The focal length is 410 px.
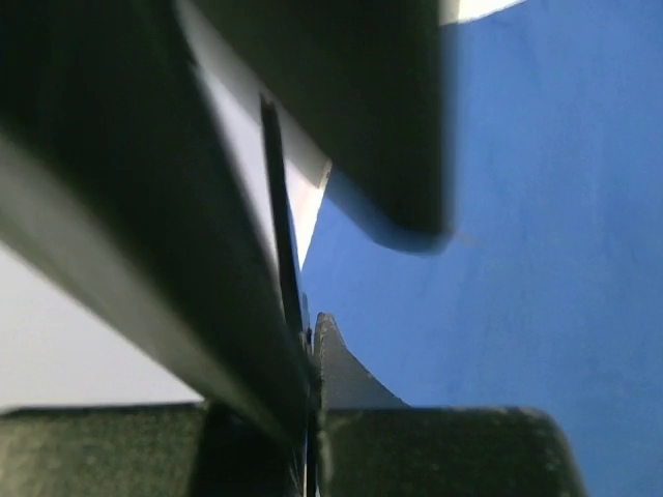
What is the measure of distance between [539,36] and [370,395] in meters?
0.467

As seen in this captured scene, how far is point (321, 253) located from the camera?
21.95 inches

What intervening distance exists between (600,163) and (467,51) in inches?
9.20

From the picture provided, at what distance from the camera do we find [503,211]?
0.380m

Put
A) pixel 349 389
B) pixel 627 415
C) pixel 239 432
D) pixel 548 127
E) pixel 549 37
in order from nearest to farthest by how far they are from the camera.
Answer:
pixel 239 432 < pixel 349 389 < pixel 627 415 < pixel 548 127 < pixel 549 37

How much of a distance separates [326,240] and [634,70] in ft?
1.220

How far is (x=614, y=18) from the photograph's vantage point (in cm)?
36.3

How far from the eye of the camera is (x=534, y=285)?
0.339 meters

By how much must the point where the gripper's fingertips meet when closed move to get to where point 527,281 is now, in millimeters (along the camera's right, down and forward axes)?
(170, 1, 195)

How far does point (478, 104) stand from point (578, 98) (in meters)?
0.106

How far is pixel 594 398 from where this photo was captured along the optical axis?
28.4cm

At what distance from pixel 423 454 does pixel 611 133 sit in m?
0.391

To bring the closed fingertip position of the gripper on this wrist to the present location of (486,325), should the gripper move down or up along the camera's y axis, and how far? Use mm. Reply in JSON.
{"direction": "down", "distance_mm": 41}

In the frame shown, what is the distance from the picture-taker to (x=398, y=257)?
0.456 m

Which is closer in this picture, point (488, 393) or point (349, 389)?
point (349, 389)

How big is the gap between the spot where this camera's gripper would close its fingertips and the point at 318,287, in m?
0.393

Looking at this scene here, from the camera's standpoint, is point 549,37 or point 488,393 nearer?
point 488,393

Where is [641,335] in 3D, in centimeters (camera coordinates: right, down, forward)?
(21.0, 5.8, 27.6)

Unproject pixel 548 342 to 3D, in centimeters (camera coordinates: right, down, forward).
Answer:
(16.6, 7.1, 31.7)

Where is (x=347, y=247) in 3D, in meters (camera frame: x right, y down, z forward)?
(0.012, -0.005, 0.523)

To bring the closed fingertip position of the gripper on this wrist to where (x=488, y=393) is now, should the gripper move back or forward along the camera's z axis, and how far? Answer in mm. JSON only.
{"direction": "forward", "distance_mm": 189}

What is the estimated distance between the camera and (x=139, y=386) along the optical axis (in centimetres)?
51.0

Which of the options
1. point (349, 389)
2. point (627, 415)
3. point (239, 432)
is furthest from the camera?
point (627, 415)

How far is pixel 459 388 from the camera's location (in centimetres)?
35.7

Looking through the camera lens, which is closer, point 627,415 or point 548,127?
point 627,415

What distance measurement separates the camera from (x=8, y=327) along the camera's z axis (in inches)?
16.45
